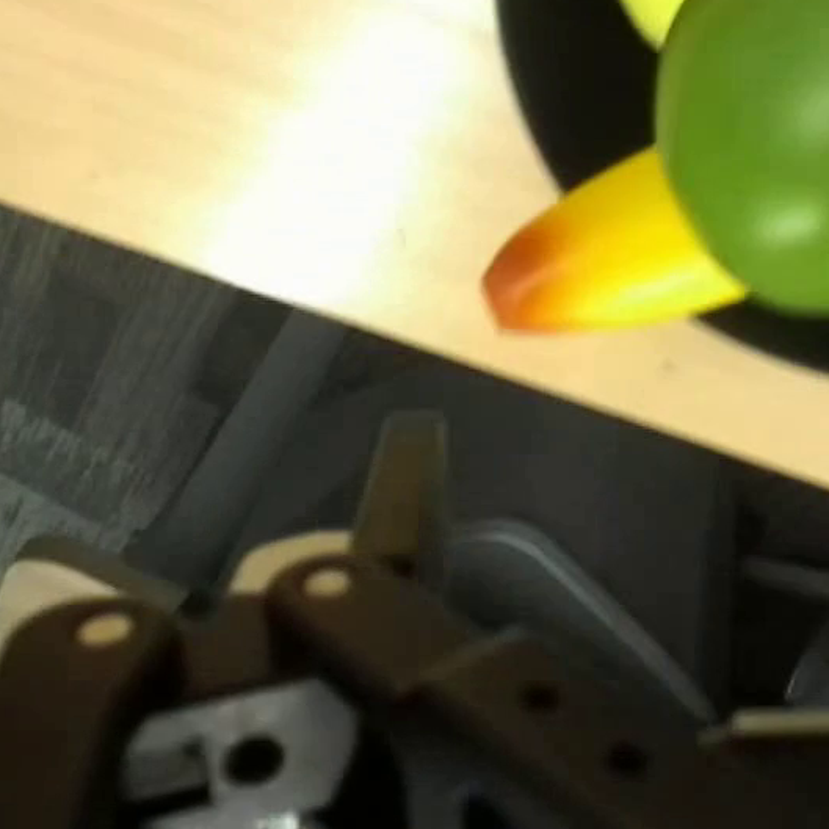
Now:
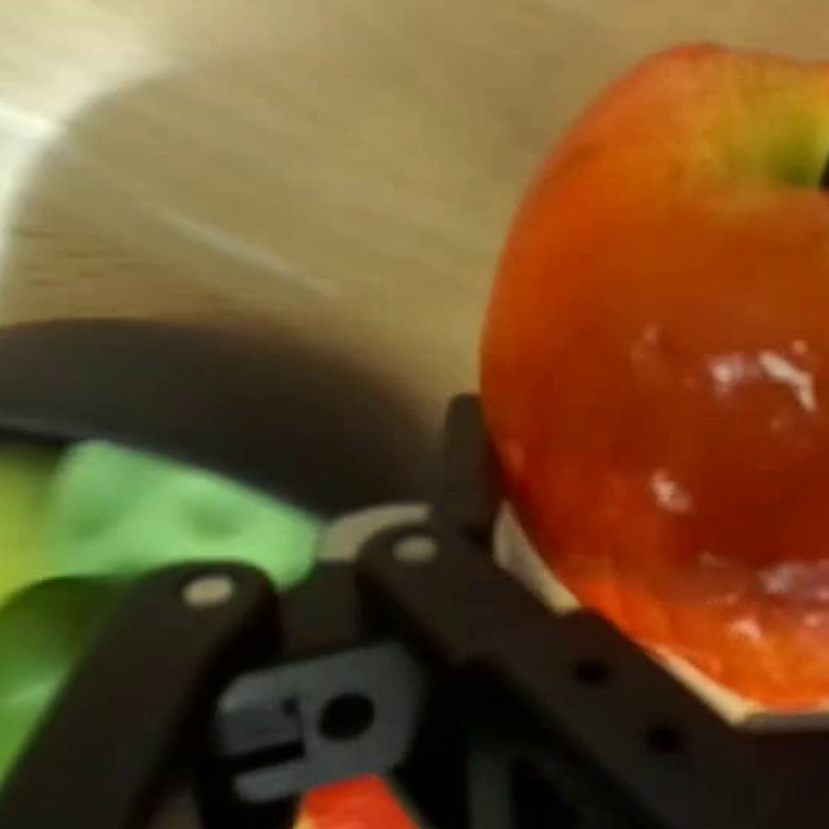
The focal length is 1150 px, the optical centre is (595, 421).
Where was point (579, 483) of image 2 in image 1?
out of view
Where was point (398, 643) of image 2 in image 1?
on the gripper
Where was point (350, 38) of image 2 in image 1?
out of view
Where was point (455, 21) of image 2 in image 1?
out of view
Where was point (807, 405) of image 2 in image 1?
out of view
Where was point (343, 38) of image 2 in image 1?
out of view
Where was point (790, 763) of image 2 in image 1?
on the gripper
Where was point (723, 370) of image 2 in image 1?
out of view
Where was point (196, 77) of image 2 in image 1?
out of view
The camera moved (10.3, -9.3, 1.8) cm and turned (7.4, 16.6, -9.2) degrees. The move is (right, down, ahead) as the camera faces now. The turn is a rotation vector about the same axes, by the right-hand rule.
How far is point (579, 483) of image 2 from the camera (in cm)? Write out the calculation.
Same point in image 1: out of view, so can't triangulate
Depth by eye ≈ 12.9 cm
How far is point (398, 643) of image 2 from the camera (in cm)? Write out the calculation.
Same point in image 1: it moves with the camera, so can't triangulate
Depth by eye ≈ 10.7 cm
